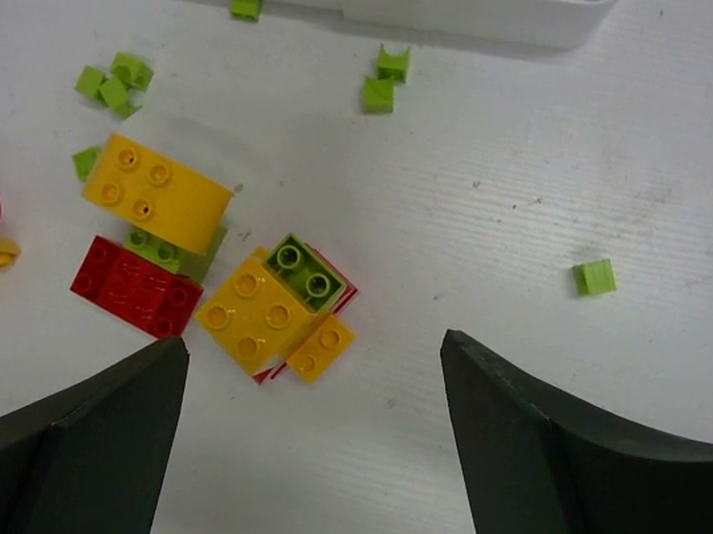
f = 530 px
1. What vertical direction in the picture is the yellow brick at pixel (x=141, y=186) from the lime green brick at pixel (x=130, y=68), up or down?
Down
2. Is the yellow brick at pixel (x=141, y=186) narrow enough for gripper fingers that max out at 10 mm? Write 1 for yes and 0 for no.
0
